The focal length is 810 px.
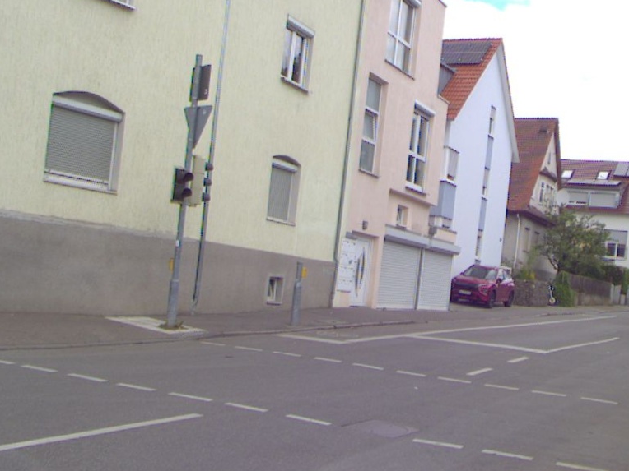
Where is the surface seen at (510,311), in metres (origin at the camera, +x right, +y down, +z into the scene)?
(8.02, 3.00, 32.24)

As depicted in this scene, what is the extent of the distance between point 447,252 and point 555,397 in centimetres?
1737

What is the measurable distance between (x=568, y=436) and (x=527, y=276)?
118 ft

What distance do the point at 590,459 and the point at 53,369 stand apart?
248 inches

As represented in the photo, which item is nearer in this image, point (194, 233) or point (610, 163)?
point (194, 233)

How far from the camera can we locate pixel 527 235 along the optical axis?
162 ft

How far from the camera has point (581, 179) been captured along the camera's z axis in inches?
2756

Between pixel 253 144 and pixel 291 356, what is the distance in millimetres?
6574

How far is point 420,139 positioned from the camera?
1019 inches

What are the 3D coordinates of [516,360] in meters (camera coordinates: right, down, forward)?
(3.67, 2.19, 14.35)

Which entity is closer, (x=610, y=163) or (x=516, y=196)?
(x=516, y=196)

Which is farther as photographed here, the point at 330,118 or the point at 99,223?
the point at 330,118

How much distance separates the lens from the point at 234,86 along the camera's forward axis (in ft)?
57.1

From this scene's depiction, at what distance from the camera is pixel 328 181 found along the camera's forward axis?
68.3 feet

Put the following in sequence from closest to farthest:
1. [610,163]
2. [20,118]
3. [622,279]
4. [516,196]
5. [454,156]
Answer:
[20,118]
[454,156]
[516,196]
[622,279]
[610,163]

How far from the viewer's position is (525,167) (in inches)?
1980

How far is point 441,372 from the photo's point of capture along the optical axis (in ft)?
40.4

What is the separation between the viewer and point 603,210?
214 feet

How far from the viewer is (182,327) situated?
1468 centimetres

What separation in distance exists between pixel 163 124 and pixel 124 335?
441cm

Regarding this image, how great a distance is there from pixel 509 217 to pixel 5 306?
126 feet

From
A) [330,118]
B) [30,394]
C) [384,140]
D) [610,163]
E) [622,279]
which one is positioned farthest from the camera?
[610,163]

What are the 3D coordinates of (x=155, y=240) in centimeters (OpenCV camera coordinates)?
(-295, 12, 1581)
